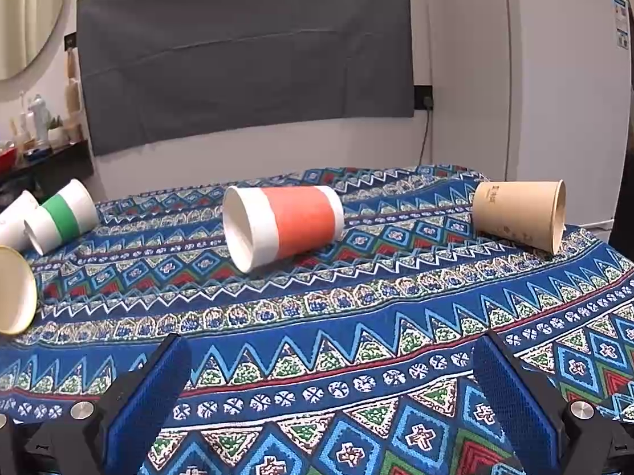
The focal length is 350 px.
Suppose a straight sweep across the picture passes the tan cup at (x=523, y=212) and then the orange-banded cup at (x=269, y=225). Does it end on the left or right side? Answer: left
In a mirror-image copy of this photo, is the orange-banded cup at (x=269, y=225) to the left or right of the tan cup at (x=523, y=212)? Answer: right
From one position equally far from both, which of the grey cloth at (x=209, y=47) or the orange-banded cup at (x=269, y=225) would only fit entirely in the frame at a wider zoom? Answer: the grey cloth
